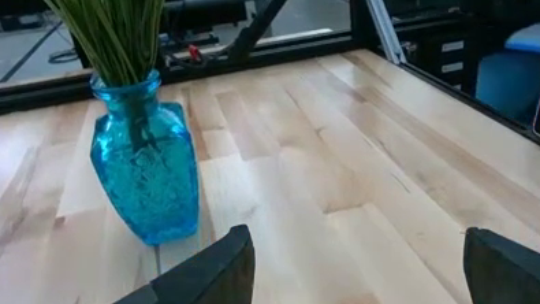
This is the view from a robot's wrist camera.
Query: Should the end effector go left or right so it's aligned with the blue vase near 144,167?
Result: Left.
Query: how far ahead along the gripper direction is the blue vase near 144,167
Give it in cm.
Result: 19.5 cm.
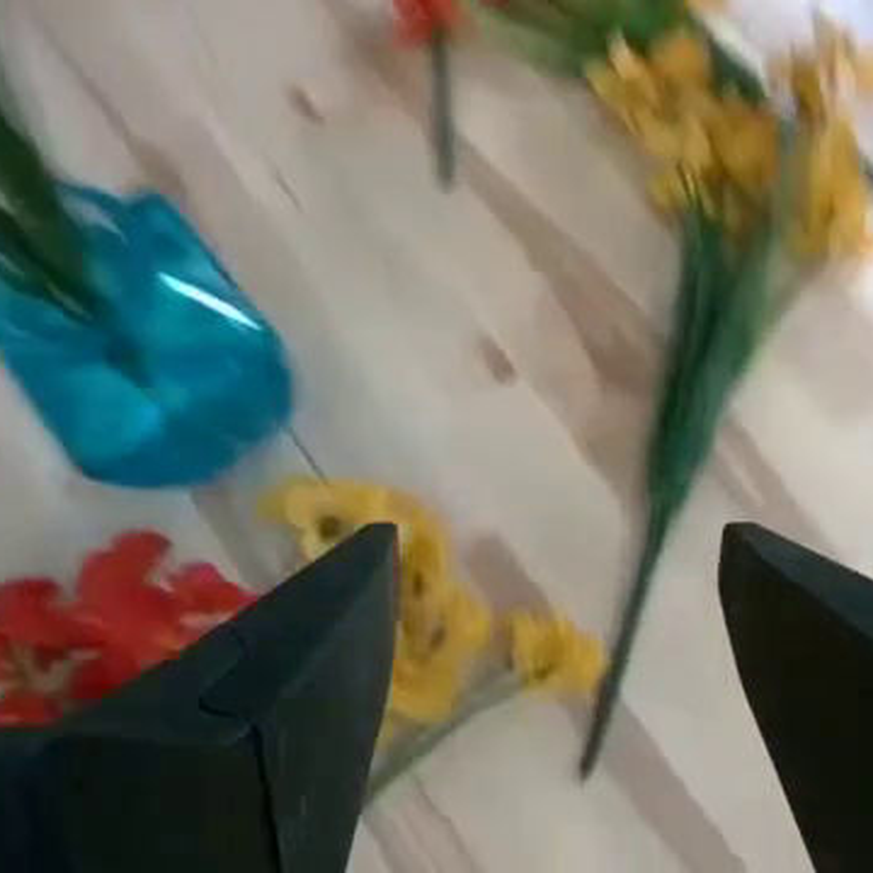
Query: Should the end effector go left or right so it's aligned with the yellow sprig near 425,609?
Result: Left.
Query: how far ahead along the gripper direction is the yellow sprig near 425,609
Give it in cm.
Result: 13.4 cm.
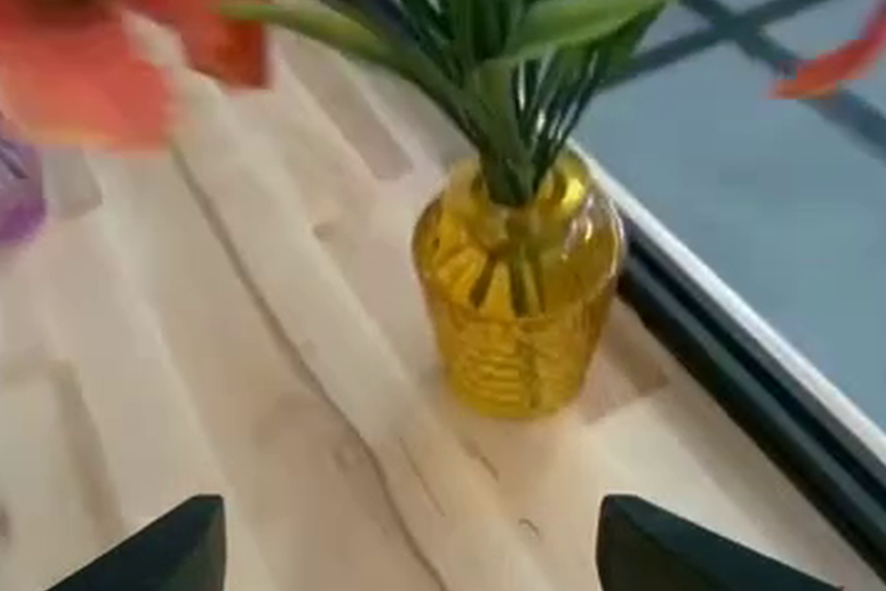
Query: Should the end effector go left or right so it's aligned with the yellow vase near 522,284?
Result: Right.
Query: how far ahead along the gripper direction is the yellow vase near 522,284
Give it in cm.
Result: 16.2 cm.
